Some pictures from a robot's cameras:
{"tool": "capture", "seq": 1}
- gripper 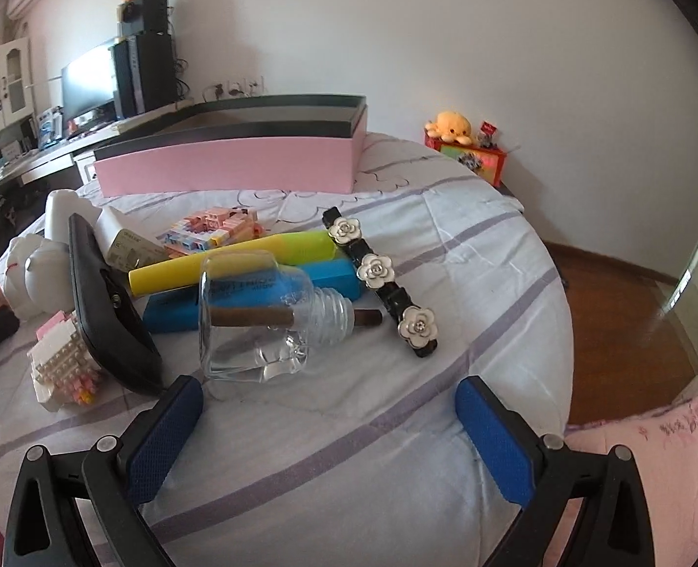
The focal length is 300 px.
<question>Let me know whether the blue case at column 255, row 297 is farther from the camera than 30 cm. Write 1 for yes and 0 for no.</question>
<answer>0</answer>
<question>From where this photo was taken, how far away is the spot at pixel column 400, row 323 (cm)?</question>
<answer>11.9</answer>
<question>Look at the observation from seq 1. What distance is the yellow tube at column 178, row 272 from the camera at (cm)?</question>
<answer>11.6</answer>
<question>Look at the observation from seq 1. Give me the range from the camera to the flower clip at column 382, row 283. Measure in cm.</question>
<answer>13.0</answer>
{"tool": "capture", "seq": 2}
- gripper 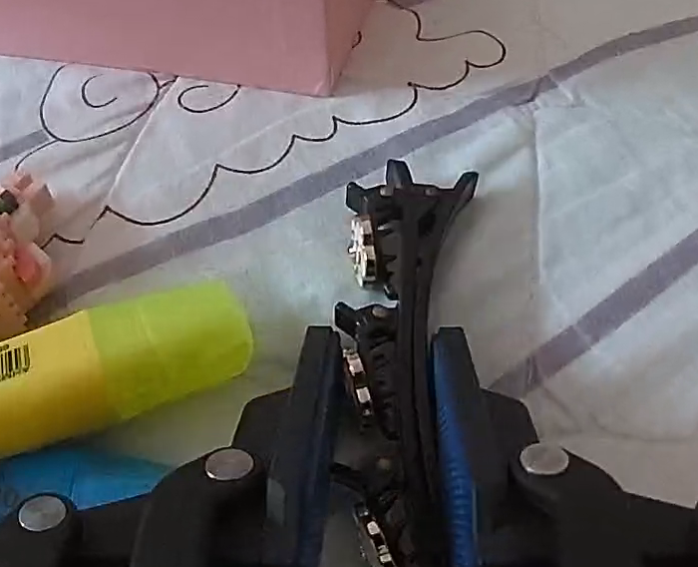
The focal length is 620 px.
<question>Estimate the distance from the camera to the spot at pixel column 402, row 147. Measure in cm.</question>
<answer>15.7</answer>
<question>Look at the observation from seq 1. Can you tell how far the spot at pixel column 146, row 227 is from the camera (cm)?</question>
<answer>19.3</answer>
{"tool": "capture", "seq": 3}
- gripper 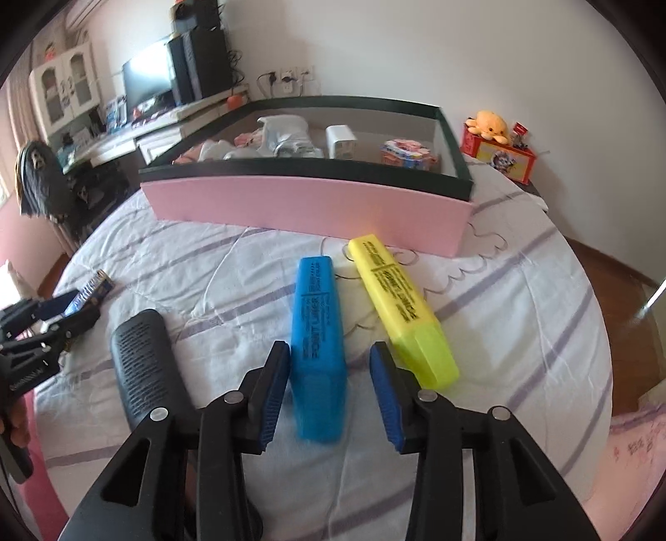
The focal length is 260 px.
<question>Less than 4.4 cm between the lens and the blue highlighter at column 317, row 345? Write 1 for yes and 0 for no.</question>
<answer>0</answer>
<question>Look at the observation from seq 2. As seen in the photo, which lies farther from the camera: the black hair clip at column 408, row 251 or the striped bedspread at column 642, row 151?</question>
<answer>striped bedspread</answer>
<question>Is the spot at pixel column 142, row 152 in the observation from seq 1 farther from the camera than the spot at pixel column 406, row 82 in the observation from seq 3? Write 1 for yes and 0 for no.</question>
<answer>0</answer>
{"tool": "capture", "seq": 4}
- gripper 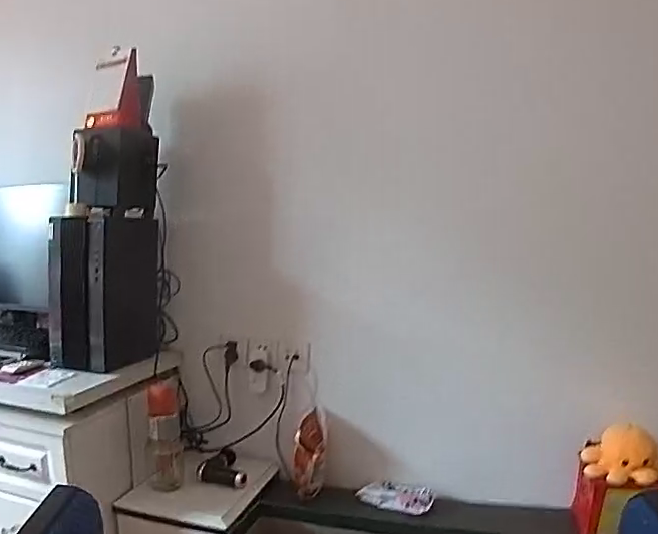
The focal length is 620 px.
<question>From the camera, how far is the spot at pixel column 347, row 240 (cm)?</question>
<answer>160.0</answer>
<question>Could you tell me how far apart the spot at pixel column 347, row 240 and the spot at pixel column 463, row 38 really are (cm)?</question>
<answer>62.2</answer>
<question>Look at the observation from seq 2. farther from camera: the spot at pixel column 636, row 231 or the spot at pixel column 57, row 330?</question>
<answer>spot at pixel column 636, row 231</answer>
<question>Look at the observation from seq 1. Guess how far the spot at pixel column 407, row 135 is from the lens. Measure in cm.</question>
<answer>124.5</answer>
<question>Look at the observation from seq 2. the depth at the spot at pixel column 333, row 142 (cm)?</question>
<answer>15.9</answer>
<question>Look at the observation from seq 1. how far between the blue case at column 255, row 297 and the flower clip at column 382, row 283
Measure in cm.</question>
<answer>5.5</answer>
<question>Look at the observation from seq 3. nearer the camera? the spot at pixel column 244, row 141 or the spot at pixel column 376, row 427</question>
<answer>spot at pixel column 376, row 427</answer>
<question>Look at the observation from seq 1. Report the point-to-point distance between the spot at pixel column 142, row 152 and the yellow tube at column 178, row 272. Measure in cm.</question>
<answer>19.9</answer>
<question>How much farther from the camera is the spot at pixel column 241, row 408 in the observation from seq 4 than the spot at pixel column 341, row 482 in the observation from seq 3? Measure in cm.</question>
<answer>156.8</answer>
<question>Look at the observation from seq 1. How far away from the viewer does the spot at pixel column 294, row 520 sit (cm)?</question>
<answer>6.6</answer>
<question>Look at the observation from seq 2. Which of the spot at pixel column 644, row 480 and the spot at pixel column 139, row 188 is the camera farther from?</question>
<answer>spot at pixel column 139, row 188</answer>
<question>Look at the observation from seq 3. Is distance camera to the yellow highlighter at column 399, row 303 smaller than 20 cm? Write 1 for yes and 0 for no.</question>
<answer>1</answer>
